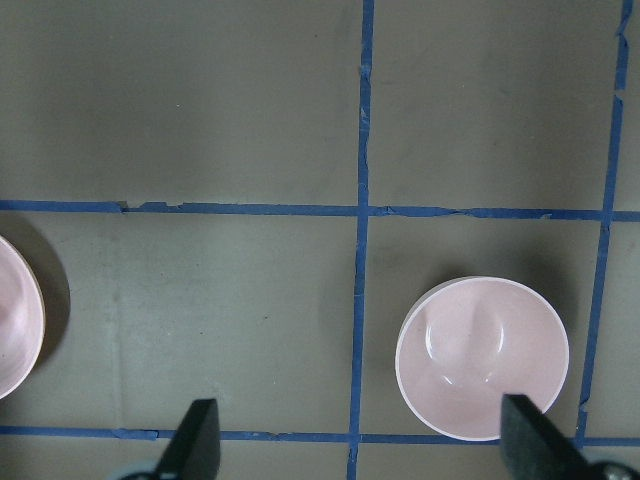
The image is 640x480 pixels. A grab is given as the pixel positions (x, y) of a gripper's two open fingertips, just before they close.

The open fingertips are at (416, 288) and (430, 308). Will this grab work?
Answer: Yes

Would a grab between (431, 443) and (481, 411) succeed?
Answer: No

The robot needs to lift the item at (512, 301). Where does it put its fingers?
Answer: [[494, 331], [548, 279]]

